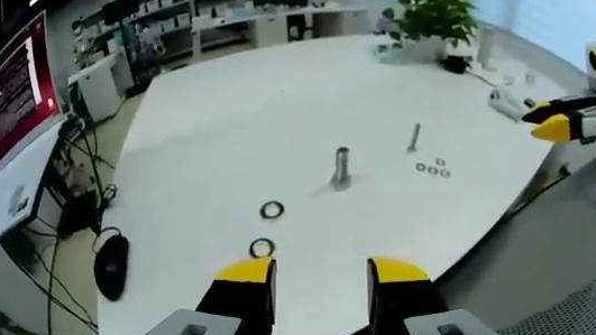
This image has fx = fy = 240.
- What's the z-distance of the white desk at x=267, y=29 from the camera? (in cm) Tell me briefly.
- I'd estimate 273.8 cm.
